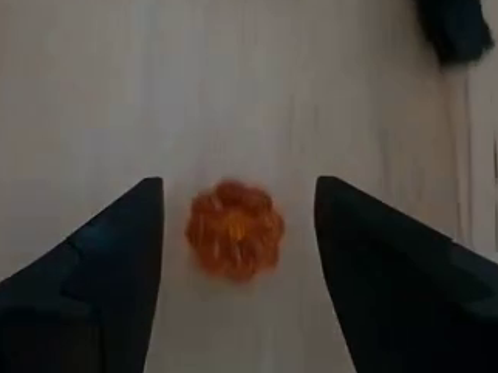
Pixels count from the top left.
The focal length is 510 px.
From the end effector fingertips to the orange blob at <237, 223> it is 0.4 inches.
